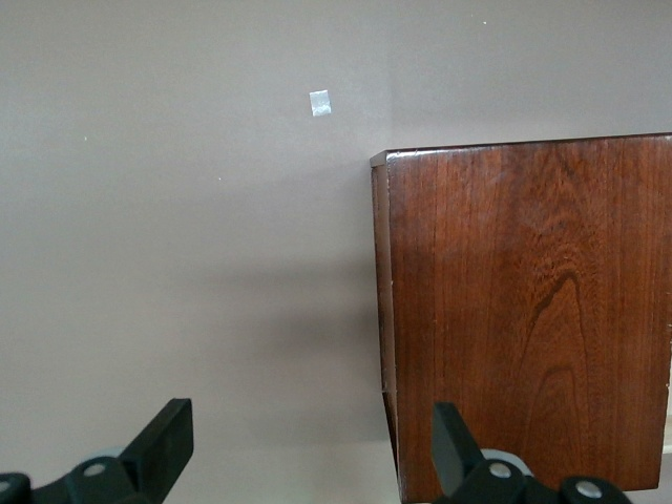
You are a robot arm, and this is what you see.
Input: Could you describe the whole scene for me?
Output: A reddish-brown wooden box-like object with visible grain stands on the right against a plain, pale grey surface. A small silvery square is stuck or lying on the grey surface above and to the left of it. Two black gripper fingers reach in from the bottom edge.
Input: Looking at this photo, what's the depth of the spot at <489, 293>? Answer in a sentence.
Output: The spot at <489, 293> appears at a camera distance of 35.8cm.
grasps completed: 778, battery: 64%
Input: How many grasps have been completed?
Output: 778 grasps
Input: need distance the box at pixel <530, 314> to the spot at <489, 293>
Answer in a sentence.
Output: The box at pixel <530, 314> and the spot at <489, 293> sit about 4.3cm from each other.
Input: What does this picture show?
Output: It shows a dark wooden box-like piece on a plain grey surface, seen past a robot gripper's black fingers.
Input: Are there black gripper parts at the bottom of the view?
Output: Yes, two black gripper fingers are visible there.
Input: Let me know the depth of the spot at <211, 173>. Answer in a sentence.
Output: Relative to the camera, the spot at <211, 173> sits at a depth of 54.3cm.
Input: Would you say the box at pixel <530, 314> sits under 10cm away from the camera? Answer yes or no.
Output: no
